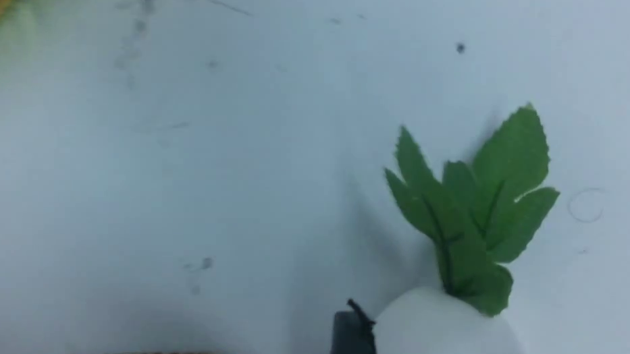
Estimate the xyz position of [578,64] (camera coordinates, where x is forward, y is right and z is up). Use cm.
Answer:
(18.6, 7.7, 3.3)

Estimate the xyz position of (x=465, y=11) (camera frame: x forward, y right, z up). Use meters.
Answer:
(0.195, 0.046, 0.051)

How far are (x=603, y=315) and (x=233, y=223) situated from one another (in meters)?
0.13

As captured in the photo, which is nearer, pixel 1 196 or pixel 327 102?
pixel 327 102

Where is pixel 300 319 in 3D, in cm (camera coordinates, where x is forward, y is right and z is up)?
(22.4, -0.5, -5.3)

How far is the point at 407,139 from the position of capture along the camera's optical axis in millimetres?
203

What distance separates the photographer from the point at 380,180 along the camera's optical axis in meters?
0.21

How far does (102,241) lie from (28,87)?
2.87 inches

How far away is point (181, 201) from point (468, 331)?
117 mm

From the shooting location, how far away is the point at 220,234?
0.23 meters

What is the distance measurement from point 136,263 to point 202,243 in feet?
0.11

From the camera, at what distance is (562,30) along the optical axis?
18.7 centimetres

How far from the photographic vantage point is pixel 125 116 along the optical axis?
241 millimetres

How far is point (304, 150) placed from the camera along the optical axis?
21.7 cm

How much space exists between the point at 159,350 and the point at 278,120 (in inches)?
4.32

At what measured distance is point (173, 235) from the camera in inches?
9.44

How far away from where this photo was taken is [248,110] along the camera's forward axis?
0.22 meters

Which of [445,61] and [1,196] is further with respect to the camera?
[1,196]

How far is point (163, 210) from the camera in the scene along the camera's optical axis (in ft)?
0.79

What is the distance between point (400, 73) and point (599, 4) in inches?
2.35

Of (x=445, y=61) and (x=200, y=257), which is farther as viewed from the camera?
(x=200, y=257)
